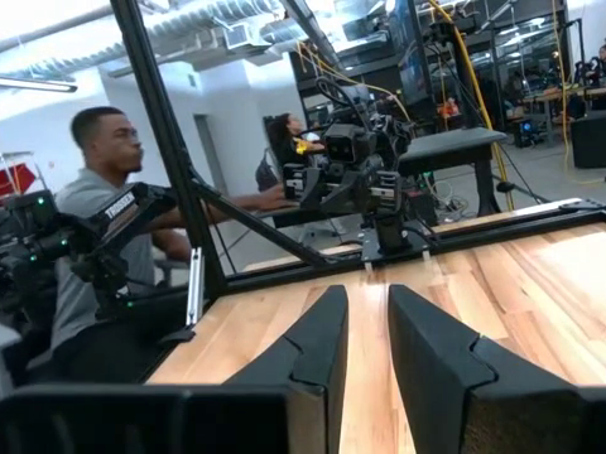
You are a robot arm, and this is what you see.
Please report the distance between the lens and the spot at (51, 169). (in cm) Answer in JSON.

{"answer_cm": 440.6}

Please report the distance between the lens and the spot at (480, 255). (in cm) Answer in JSON.

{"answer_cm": 67.2}

Please report the distance between the lens and the spot at (313, 361). (in cm) Answer in JSON.

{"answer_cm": 6.5}

Please report the distance between the lens and the spot at (47, 426). (in cm) Answer in JSON.

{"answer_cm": 3.7}

Please report the distance between the lens and the spot at (602, 164). (in cm) Answer in JSON.

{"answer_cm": 386.1}

